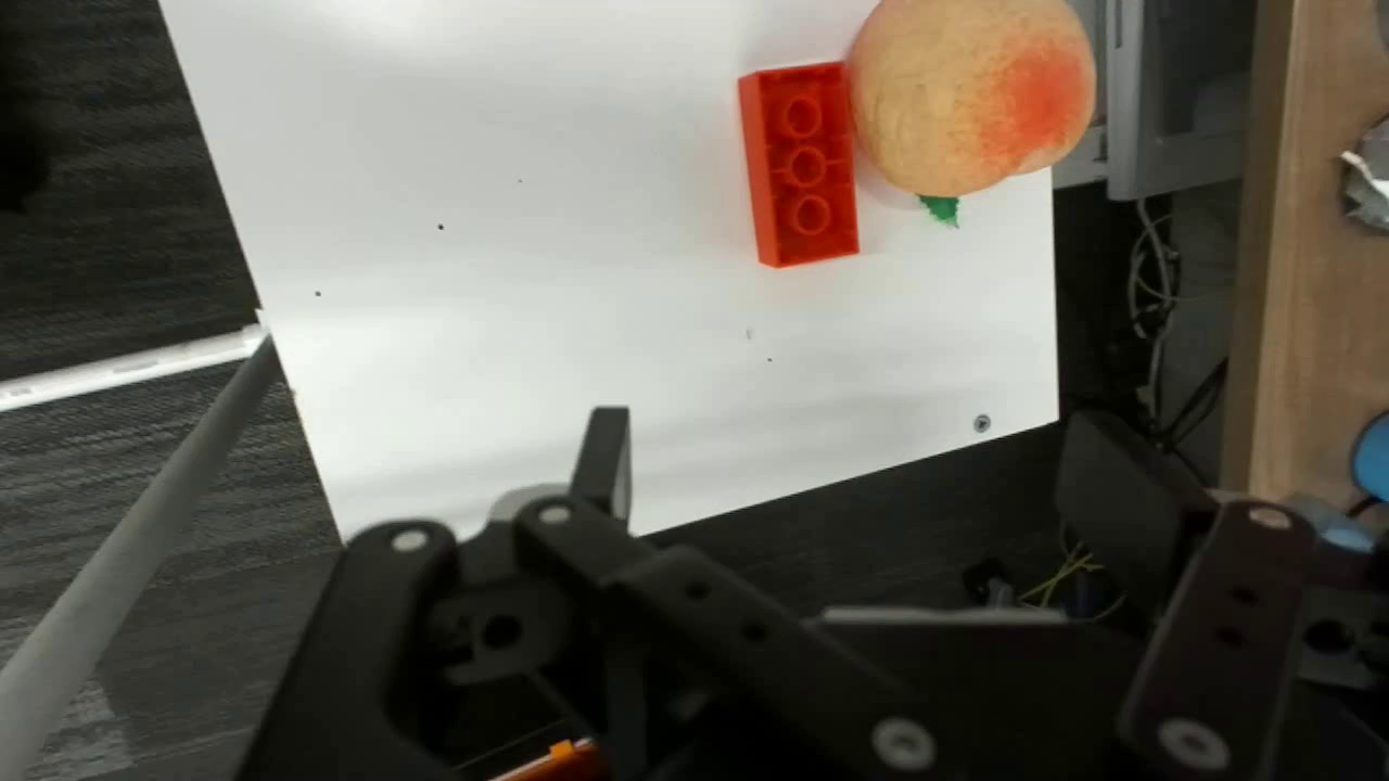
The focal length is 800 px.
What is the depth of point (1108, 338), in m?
1.355
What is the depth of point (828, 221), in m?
0.285
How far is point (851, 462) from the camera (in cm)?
33.3
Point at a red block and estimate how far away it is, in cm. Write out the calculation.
Position in the image: (805, 164)
Opposite edges: (791, 67), (813, 261)
Apparent span = √((813 − 791)² + (261 − 67)²) = 195 px
Actual span ≈ 6.5 cm
Depth = focal length × actual span ÷ apparent span = 800 × 6.5 ÷ 195 = 26.7 cm
